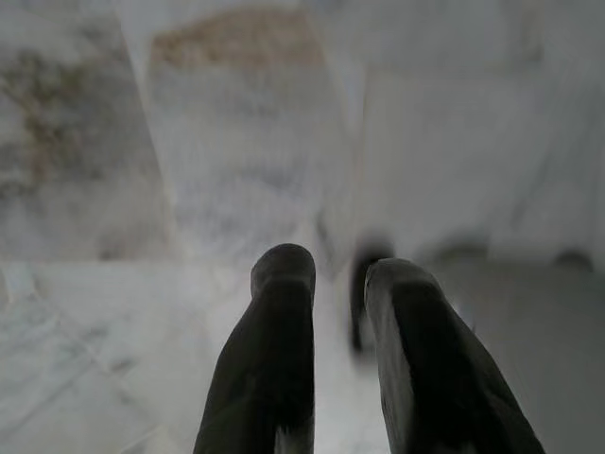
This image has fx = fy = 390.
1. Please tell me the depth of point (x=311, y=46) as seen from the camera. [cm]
roughly 61.3 cm
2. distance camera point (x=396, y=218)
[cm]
roughly 61.2 cm
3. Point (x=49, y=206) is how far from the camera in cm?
roughly 64.0 cm
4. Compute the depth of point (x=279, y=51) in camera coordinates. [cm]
roughly 61.5 cm
